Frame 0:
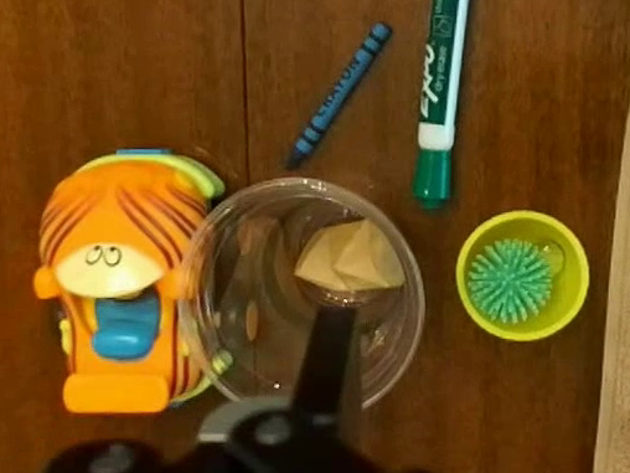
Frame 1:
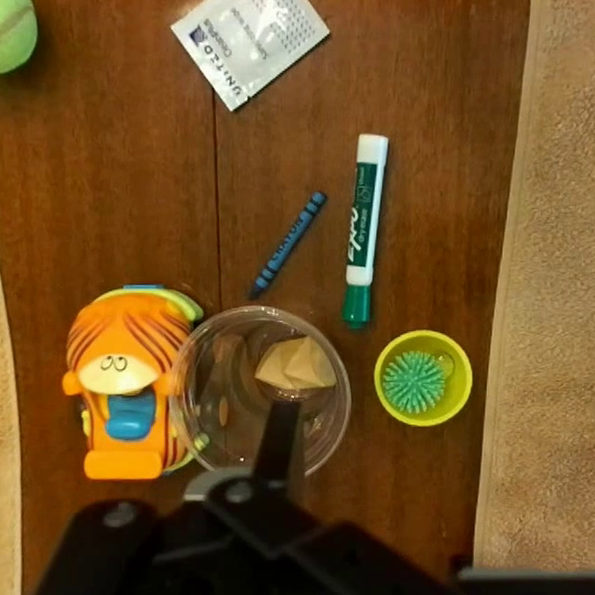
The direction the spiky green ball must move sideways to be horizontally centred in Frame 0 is left.
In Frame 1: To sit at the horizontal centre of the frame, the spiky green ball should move left.
